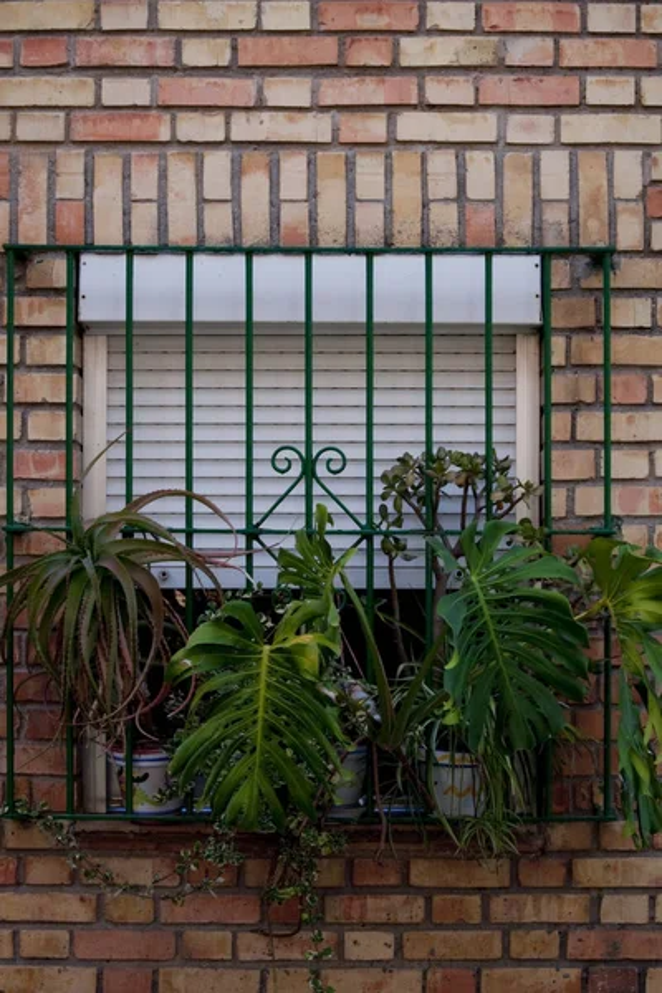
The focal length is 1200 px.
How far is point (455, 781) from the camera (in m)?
2.79
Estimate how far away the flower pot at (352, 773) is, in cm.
282.0
